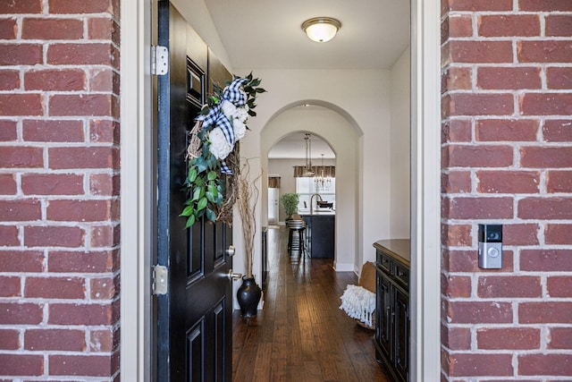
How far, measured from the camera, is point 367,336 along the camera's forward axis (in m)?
3.56

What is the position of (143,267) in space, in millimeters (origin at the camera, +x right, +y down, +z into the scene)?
(-437, 233, 1175)

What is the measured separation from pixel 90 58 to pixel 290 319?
347 centimetres

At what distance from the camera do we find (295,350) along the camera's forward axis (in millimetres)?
3250

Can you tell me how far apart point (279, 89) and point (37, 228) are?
3.59m

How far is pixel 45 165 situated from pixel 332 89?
12.3 feet

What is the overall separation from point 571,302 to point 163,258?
1256mm

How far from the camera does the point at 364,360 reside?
9.97ft

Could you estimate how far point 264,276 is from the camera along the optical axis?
5891 millimetres

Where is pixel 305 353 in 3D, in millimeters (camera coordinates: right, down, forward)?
(159, 1348, 3176)

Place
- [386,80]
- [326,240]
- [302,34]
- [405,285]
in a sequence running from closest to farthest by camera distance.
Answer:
1. [405,285]
2. [302,34]
3. [386,80]
4. [326,240]

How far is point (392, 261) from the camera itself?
8.57 feet

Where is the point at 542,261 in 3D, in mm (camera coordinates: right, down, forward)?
(735, 203, 1100)

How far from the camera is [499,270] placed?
110cm

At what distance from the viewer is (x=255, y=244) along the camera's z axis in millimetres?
4391

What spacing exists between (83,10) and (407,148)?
3295 millimetres

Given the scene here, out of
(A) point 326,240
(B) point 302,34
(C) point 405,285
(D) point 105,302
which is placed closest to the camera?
(D) point 105,302

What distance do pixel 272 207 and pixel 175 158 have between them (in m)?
14.5

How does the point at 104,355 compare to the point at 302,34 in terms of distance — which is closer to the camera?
the point at 104,355

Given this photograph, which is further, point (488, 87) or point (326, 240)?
point (326, 240)

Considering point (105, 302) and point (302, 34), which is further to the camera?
point (302, 34)

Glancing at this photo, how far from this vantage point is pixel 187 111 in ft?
4.87

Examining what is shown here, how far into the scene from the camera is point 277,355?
3.15 m
